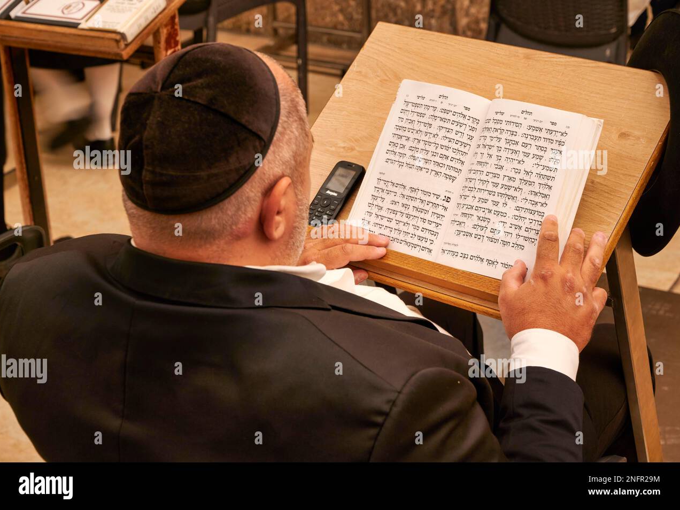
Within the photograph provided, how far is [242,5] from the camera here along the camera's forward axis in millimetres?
2933

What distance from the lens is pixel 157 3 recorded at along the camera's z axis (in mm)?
1856

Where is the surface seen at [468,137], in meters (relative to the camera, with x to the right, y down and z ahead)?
(0.24, -0.22, 1.33)

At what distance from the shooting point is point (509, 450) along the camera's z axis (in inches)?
39.8

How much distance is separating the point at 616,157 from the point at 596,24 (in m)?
1.51

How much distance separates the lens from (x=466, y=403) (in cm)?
88

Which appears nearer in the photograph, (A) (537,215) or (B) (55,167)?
(A) (537,215)

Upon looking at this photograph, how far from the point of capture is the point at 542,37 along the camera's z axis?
8.72 feet

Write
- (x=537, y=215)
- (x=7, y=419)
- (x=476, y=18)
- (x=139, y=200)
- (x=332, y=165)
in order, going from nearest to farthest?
(x=139, y=200)
(x=537, y=215)
(x=332, y=165)
(x=7, y=419)
(x=476, y=18)

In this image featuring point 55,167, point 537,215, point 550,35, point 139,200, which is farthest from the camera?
point 55,167

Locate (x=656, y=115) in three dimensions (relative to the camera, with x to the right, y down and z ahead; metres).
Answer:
(0.60, -0.26, 1.32)

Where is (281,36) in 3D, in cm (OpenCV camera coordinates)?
(-36, -134, 428)

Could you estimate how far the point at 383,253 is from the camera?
1.31 meters

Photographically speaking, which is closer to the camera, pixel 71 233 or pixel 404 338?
pixel 404 338

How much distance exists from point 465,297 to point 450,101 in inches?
15.3

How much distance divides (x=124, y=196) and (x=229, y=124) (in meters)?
0.18

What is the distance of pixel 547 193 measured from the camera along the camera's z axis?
1233 millimetres

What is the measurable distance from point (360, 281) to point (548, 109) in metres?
0.47

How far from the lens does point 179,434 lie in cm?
85

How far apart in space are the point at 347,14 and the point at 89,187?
1.94 metres

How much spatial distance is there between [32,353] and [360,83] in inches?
36.6

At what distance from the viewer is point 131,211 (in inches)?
35.8

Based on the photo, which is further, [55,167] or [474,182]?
[55,167]
